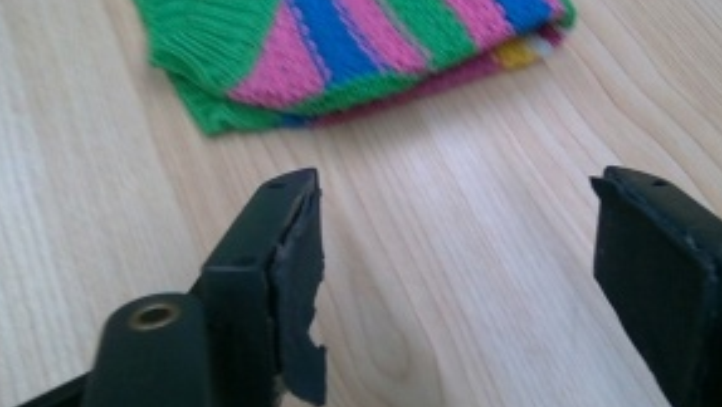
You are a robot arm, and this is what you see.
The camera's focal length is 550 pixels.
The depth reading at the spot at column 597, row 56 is 0.194 m.
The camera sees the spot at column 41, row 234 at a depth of 0.148 m.
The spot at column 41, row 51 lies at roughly 0.169 m from the camera.
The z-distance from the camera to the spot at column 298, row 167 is 0.163 m.
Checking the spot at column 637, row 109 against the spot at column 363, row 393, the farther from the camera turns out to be the spot at column 637, row 109.
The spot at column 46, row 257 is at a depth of 0.146 m.
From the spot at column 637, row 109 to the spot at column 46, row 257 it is 0.188 m.
